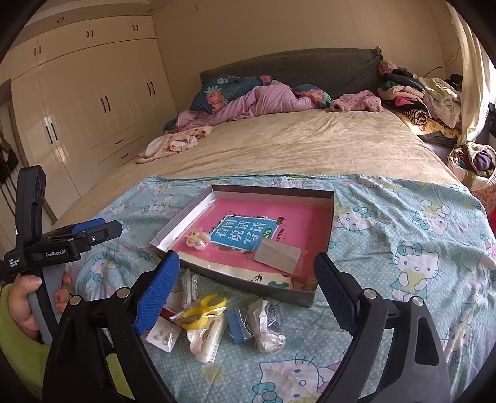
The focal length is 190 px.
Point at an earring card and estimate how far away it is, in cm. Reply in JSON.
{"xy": [163, 335], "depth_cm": 20.0}
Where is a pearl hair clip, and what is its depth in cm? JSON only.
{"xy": [196, 240], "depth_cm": 33.1}
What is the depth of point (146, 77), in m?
2.008
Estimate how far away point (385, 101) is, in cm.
118.1
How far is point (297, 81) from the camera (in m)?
1.585
